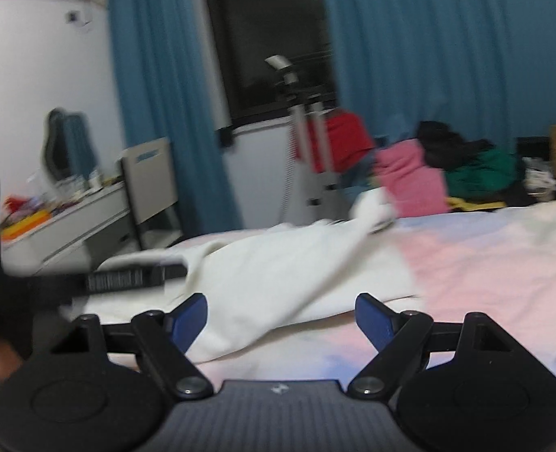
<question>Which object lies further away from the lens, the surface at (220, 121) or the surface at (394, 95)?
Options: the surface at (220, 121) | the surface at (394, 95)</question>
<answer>the surface at (220, 121)</answer>
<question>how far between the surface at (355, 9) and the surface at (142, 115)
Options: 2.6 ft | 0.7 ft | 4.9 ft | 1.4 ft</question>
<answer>4.9 ft</answer>
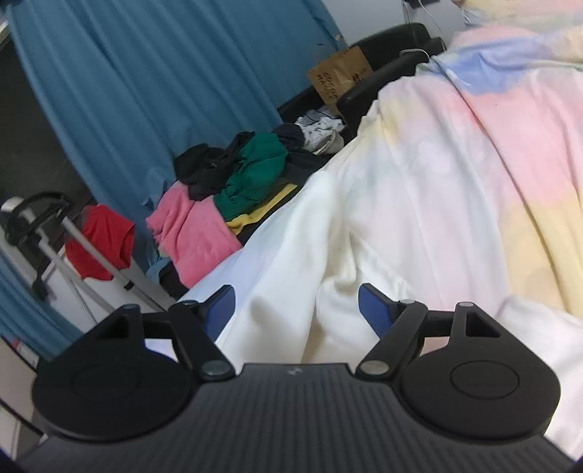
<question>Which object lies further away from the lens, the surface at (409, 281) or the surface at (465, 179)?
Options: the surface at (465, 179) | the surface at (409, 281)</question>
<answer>the surface at (465, 179)</answer>
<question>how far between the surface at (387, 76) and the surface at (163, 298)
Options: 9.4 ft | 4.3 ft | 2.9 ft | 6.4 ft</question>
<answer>4.3 ft</answer>
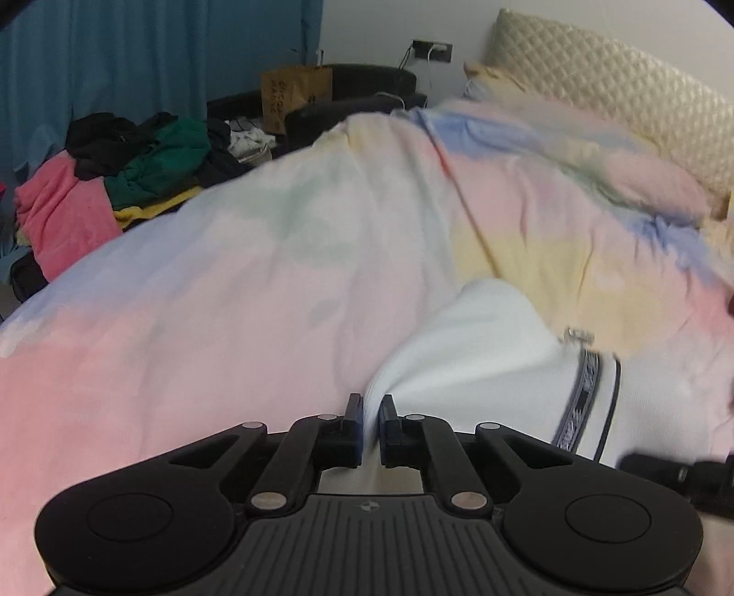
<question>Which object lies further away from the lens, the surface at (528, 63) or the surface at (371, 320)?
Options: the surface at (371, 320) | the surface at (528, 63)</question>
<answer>the surface at (528, 63)</answer>
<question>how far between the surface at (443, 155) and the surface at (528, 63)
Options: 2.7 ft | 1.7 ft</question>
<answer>2.7 ft</answer>
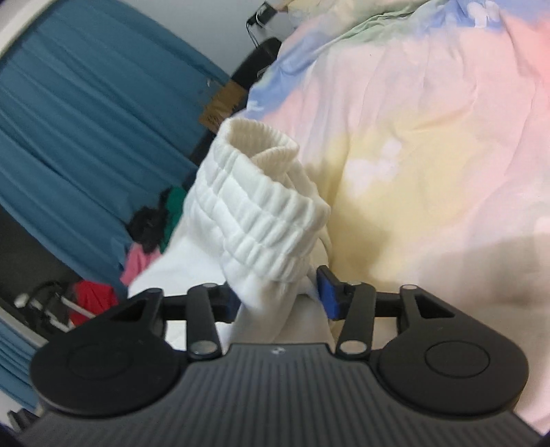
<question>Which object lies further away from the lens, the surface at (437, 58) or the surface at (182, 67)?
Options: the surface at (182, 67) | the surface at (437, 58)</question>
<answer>the surface at (182, 67)</answer>
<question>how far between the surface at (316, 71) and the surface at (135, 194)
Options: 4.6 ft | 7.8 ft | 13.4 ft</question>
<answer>4.6 ft</answer>
